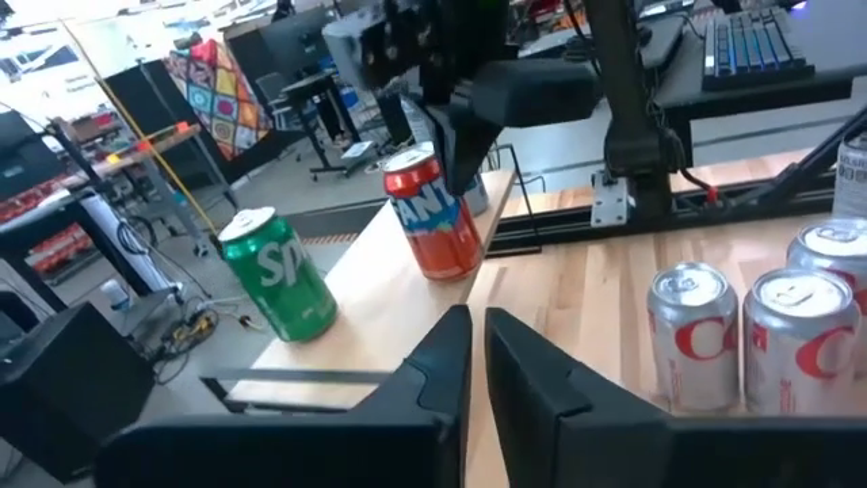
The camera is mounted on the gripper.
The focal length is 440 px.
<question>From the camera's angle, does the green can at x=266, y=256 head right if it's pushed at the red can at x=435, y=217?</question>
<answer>yes</answer>
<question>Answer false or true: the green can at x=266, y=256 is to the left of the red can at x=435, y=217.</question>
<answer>true</answer>
